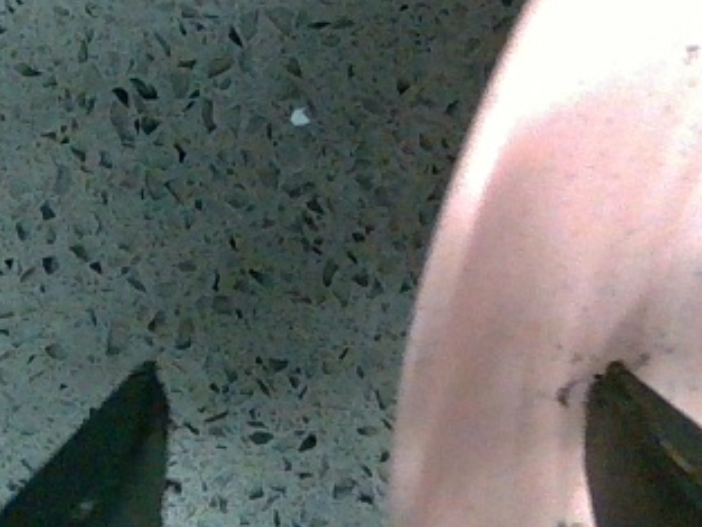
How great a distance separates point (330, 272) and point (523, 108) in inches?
1.42

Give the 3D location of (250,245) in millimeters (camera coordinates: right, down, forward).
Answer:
(-13, -2, 110)

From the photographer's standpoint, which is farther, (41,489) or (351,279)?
(351,279)

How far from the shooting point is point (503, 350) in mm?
94

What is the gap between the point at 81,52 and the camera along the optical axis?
4.17 inches

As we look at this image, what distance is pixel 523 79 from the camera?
0.08 metres

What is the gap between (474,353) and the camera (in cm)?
9.1

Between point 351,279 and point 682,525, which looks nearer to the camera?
point 682,525

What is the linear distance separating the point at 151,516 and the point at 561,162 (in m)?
0.05

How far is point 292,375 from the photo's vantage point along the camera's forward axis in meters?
0.11

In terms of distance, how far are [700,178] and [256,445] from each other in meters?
0.06

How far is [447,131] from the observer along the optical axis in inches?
4.25

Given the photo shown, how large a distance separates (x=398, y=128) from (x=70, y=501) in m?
0.06

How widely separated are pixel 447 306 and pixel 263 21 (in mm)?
42

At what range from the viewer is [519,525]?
4.04 inches

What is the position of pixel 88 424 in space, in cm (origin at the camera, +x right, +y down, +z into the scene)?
(-2.5, 1.5, 8.6)

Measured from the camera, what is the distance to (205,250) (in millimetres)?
110

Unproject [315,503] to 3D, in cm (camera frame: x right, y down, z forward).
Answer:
(-0.5, 3.0, 11.6)

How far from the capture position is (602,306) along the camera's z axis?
10.0 cm

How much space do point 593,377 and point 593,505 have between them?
0.01m
